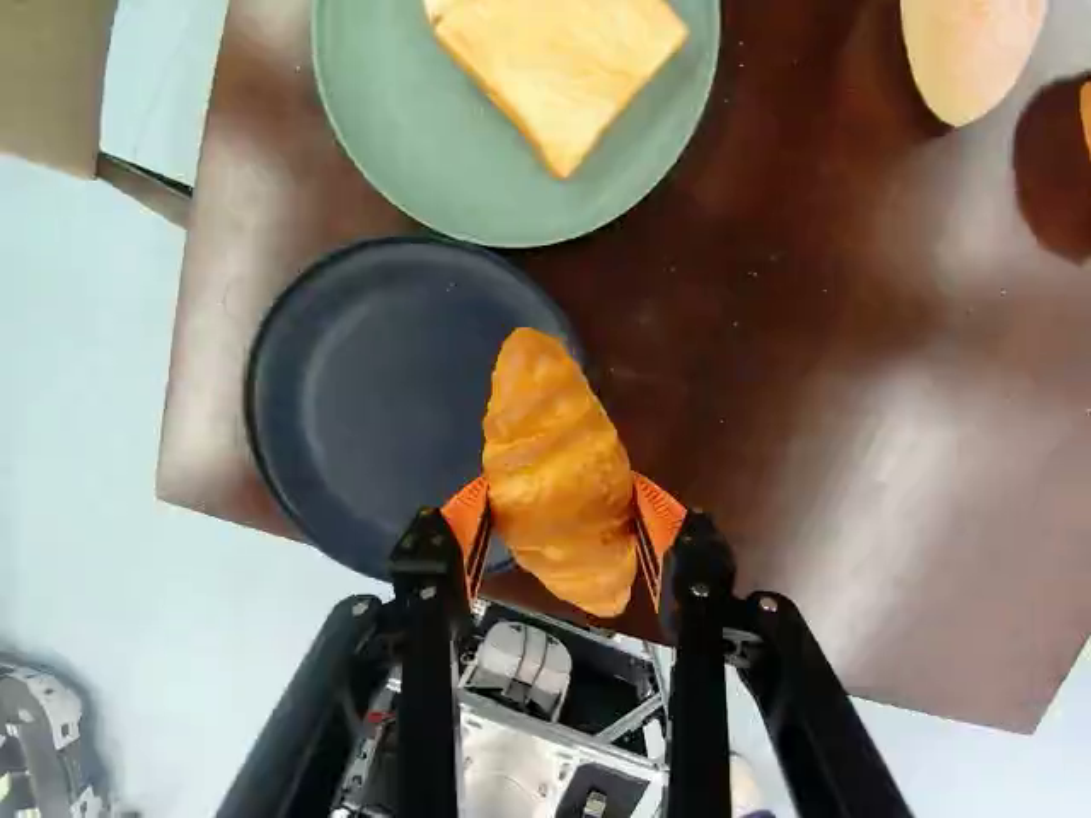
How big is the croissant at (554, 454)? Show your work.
True span: about 12.9 cm
Edge pixels: (531, 328), (582, 607)
Apparent span = sqrt((582 - 531)^2 + (607 - 328)^2) = 284 px
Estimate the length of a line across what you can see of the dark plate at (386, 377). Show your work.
True span: about 24.0 cm
Edge pixels: (278, 498), (496, 256)
Apparent span = sqrt((496 - 278)^2 + (498 - 256)^2) = 326 px
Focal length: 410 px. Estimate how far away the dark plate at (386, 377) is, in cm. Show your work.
Distance = focal length * true span / apparent span = 410 * 24.0 / 326 = 30.2 cm
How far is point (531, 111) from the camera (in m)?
0.24
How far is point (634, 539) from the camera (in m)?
0.18
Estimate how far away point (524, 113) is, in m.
0.24
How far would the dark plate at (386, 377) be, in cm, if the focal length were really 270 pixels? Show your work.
Distance = focal length * true span / apparent span = 270 * 24.0 / 326 = 19.9 cm
